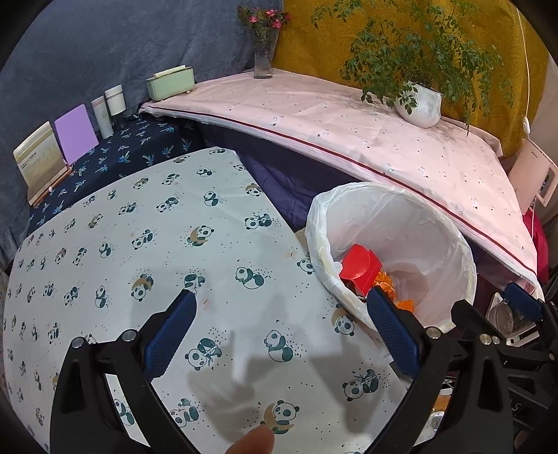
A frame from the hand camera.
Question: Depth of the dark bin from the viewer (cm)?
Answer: I can't find the dark bin in this picture.

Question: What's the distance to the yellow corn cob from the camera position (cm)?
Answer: I'd need a view that shows the yellow corn cob, and this one doesn't.

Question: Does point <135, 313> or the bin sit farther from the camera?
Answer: The bin

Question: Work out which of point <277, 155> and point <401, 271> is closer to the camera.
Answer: Point <401, 271>

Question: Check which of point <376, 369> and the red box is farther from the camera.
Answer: The red box

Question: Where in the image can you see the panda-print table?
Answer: <140, 227>

